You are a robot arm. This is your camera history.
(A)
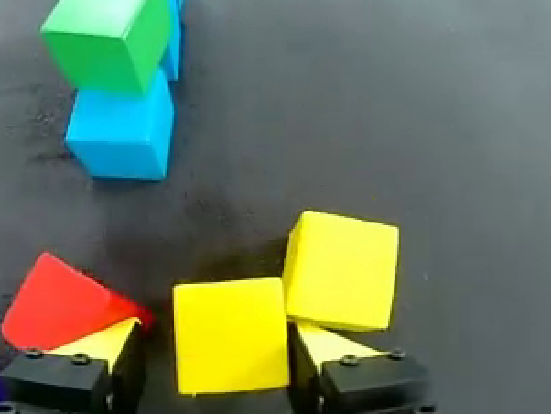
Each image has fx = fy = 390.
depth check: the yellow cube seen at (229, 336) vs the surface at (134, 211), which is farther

the surface at (134, 211)

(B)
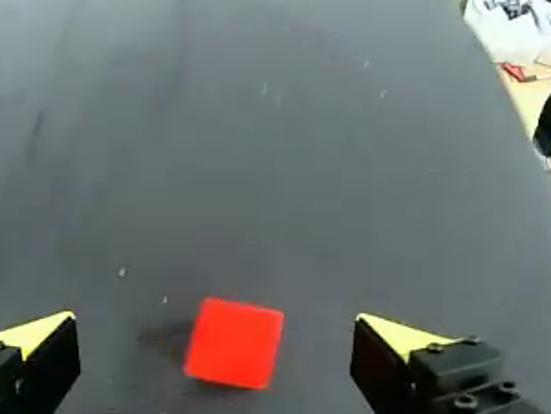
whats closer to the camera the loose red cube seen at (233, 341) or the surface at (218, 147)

the loose red cube seen at (233, 341)

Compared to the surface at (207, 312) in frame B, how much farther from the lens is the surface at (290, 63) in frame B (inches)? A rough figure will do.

4 in

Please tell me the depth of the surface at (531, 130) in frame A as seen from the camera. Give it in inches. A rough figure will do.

7 in

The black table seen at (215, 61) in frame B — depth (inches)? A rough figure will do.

9 in

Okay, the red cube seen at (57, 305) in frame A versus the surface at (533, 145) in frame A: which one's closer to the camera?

the red cube seen at (57, 305) in frame A

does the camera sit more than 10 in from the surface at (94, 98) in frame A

no

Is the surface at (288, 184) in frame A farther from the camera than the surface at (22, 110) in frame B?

no

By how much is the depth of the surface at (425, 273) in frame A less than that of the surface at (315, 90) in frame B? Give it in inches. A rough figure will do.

4 in

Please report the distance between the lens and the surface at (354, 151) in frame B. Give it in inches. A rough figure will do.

8 in

